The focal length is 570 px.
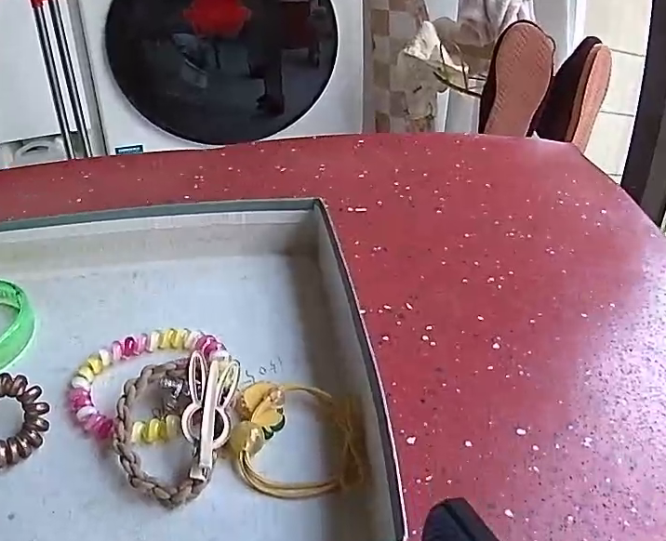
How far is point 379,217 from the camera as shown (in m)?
0.381

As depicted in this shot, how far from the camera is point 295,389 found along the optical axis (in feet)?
0.769

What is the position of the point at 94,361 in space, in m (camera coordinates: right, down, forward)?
(-0.106, 0.040, 0.237)

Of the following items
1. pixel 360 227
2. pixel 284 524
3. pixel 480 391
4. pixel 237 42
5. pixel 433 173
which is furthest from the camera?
pixel 237 42

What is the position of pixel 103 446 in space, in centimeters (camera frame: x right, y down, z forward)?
(-9.1, 7.1, 21.0)

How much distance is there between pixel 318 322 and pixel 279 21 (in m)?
1.036

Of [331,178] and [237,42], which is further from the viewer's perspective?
[237,42]

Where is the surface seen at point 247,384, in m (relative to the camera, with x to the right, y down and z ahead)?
(-0.037, 0.050, 0.246)

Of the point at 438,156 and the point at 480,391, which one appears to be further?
the point at 438,156

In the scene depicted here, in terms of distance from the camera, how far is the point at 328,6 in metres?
1.158

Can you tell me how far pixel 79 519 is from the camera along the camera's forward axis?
0.182 metres

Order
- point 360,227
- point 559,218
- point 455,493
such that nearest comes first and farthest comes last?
point 455,493
point 360,227
point 559,218

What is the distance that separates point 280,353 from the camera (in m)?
0.263

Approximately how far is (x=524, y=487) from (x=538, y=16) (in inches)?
42.36

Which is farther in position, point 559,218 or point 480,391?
point 559,218

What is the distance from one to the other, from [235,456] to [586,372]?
181 mm

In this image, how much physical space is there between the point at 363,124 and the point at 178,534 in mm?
1298

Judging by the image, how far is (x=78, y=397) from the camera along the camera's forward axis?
22.1 centimetres

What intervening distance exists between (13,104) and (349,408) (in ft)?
4.108

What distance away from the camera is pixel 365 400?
0.217m

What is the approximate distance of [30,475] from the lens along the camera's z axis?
19.4cm

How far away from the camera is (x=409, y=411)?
24.5 cm

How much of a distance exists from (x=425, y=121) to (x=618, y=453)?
1227mm
